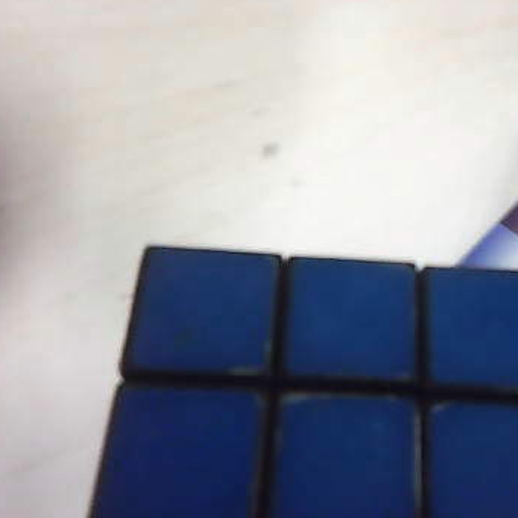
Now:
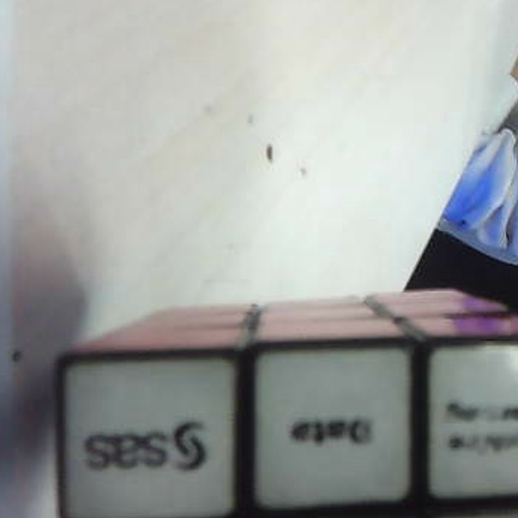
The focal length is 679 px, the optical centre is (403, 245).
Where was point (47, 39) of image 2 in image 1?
out of view
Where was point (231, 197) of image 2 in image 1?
[232, 171]
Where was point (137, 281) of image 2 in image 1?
[127, 200]
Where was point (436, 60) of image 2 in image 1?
[455, 148]
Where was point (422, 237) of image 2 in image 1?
hidden
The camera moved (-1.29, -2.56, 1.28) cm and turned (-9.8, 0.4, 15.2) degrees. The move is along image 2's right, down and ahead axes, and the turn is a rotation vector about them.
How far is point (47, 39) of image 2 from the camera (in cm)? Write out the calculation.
Match in image 1: out of view, so can't triangulate
Depth by eye ≈ 9.9 cm
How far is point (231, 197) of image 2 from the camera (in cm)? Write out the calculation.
Match in image 1: (232, 171)
Lens distortion: small
Corrected for the turn = (232, 171) rotated by (9.8, -0.4, -15.2) degrees = (193, 102)
Shift in y = 102 - 197 = -95 px
Pixels from centre = 102 - 245 = -143 px
Depth = (focal length * move down - pixels from centre * move ahead) / shift = (679 * (-2.56) - (-143) * 1.28) / (-95) = (-1738.24 - (-183.04)) / (-95) = -1555.2 / (-95) = 16.4 cm
